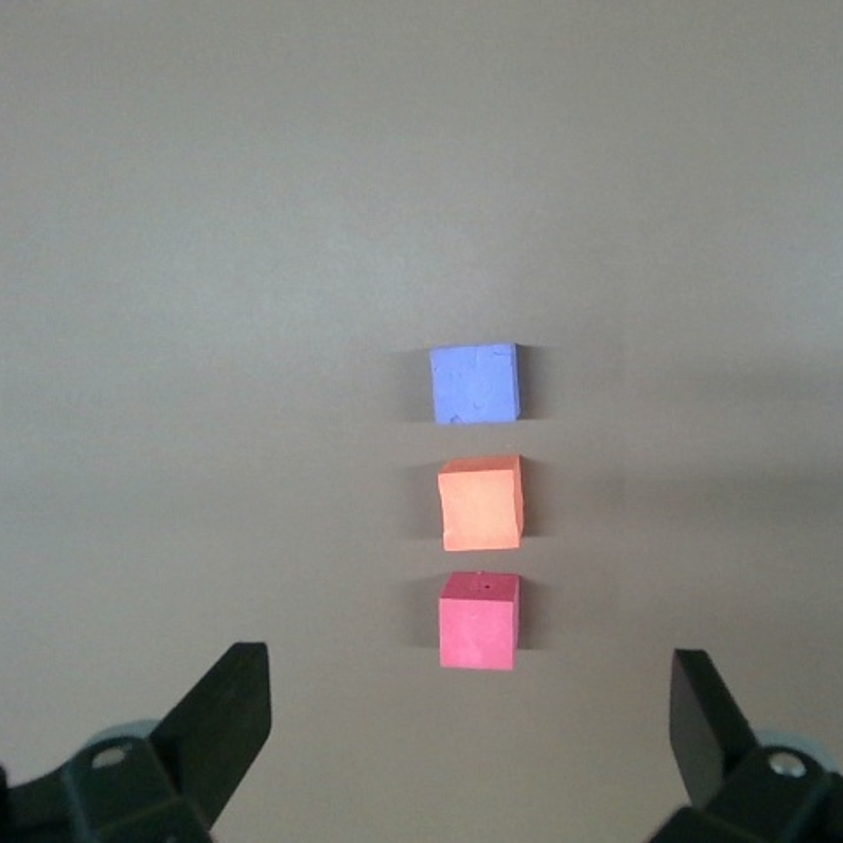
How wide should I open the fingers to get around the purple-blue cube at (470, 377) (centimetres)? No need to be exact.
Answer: approx. 6 cm
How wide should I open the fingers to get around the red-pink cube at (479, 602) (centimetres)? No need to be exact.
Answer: approx. 6 cm
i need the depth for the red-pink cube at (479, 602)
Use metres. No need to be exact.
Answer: approx. 0.55 m
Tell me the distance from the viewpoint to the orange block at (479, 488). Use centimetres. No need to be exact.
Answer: approx. 53 cm
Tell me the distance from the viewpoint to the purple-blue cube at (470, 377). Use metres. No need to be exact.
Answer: approx. 0.52 m
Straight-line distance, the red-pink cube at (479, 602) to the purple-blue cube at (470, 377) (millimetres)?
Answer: approx. 180 mm
